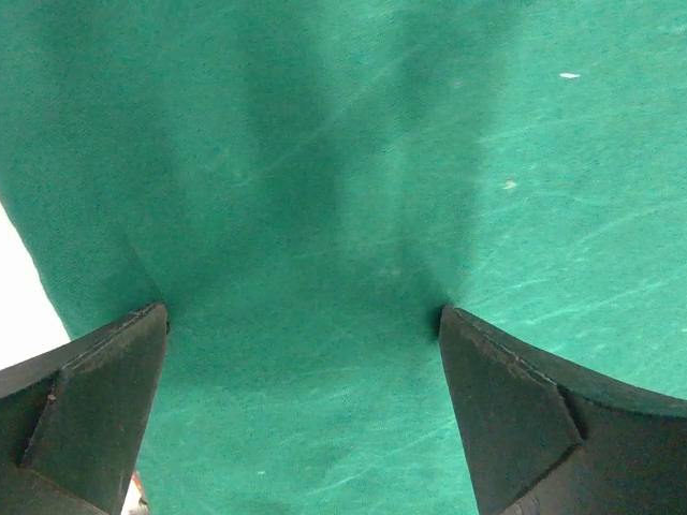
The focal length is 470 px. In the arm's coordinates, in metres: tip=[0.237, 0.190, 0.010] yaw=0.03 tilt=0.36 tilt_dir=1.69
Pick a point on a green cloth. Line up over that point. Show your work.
Green cloth: at (309, 166)
Going straight down, the gripper lands at: (300, 316)
Error right in the picture ≈ 0.002 m
Error up in the picture ≈ 0.050 m
Picture right, in the arm's axes = (cos(yaw), sin(yaw)) = (cos(0.03), sin(0.03)) = (1.000, 0.030)
Picture up, in the arm's axes = (-sin(yaw), cos(yaw)) = (-0.030, 1.000)
Move = error right × picture right + error up × picture up = 0.002 × (1.000, 0.030) + 0.050 × (-0.030, 1.000) = (0.001, 0.050) m
Target = tip + move = (0.237, 0.190) + (0.001, 0.050) = (0.238, 0.240) m
Distance to move = √(0.001² + 0.050²) = 0.050 m
Lined up before the move (within 0.02 m)? 0.050 ≥ 0.02, so no
